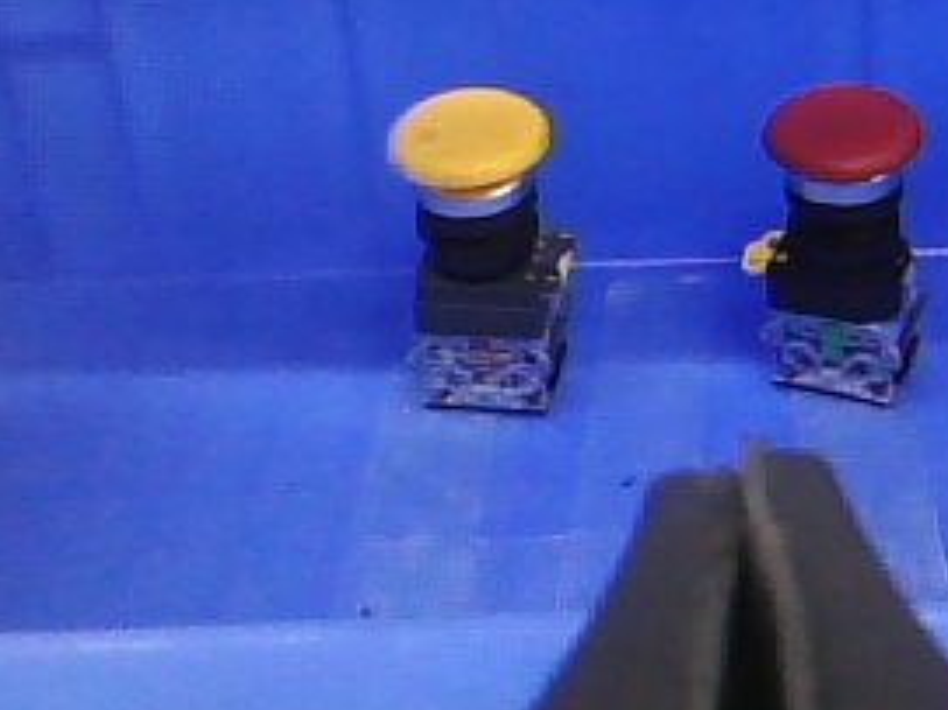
How wide is the yellow button at (477, 134), so I know how far to open the claw? I'd say 37 millimeters.
If I'm looking through this camera, how far away is the red button at (841, 134)? It's about 396 millimeters away.
What's the distance to the yellow button at (477, 134) from the camera position? That's 396 millimeters.
